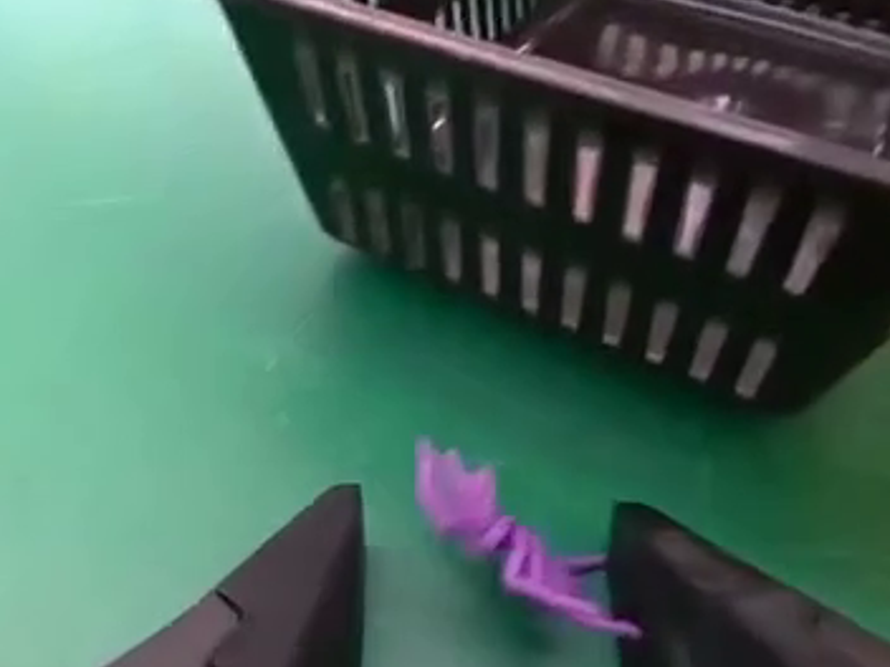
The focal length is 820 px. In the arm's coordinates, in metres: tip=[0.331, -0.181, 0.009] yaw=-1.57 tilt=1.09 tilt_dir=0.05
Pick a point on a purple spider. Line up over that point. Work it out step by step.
Purple spider: at (496, 546)
Where the gripper would land: (500, 541)
Error right in the picture ≈ 0.000 m
Error up in the picture ≈ -0.001 m
Picture right, in the arm's axes = (cos(yaw), sin(yaw)) = (cos(-1.57), sin(-1.57)) = (0.001, -1.000)
Picture up, in the arm's axes = (-sin(yaw), cos(yaw)) = (1.000, 0.001)
Move = error right * picture right + error up * picture up = 0.000 * (0.001, -1.000) + (-0.001) * (1.000, 0.001) = (-0.001, 0.000) m
Target = tip + move = (0.331, -0.181) + (-0.001, 0.000) = (0.330, -0.181) m
Length of the move = sqrt((-0.001)^2 + 0.000^2) = 0.001 m
Lined up to begin with (within 0.02 m)? 0.001 < 0.02, so yes
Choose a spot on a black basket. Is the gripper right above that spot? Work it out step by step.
Black basket: at (668, 114)
Where the gripper would land: (500, 541)
Error right in the picture ≈ 0.019 m
Error up in the picture ≈ 0.017 m
Picture right, in the arm's axes = (cos(yaw), sin(yaw)) = (cos(-1.57), sin(-1.57)) = (0.001, -1.000)
Picture up, in the arm's axes = (-sin(yaw), cos(yaw)) = (1.000, 0.001)
Move = error right * picture right + error up * picture up = 0.019 * (0.001, -1.000) + 0.017 * (1.000, 0.001) = (0.017, -0.019) m
Target = tip + move = (0.331, -0.181) + (0.017, -0.019) = (0.348, -0.200) m
Length of the move = sqrt(0.017^2 + (-0.019)^2) = 0.025 m
Lined up (within 0.02 m)? 0.025 >= 0.02, so no
